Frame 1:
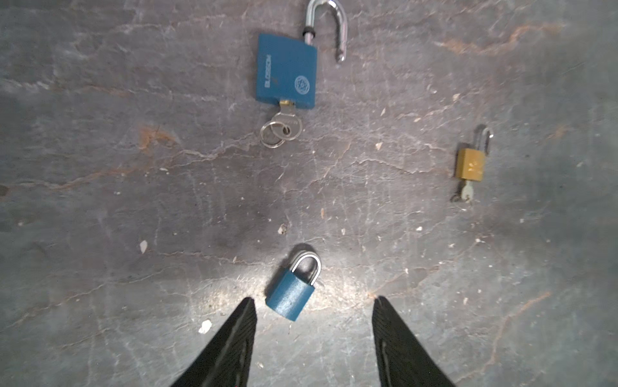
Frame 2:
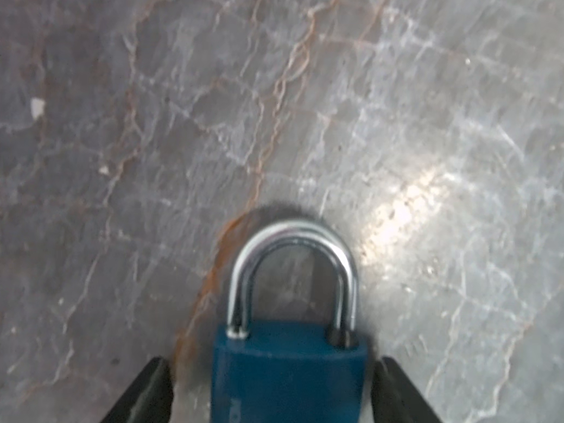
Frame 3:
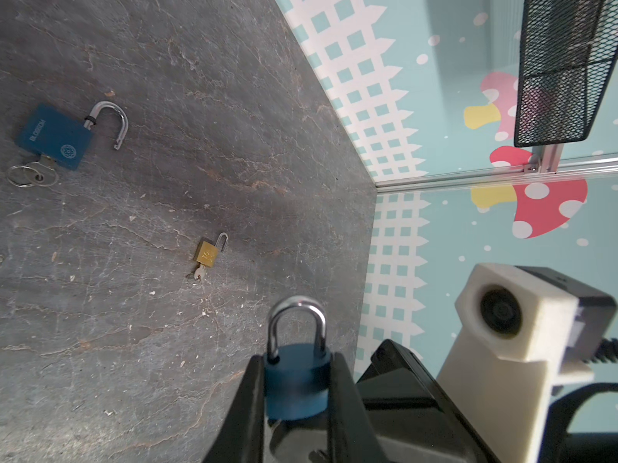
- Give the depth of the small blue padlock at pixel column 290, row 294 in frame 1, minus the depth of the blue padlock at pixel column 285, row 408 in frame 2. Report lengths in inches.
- 2.2in
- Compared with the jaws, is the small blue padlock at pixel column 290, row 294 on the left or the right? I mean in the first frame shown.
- Left
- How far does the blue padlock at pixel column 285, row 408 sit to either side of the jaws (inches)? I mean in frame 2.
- Right 0.2in
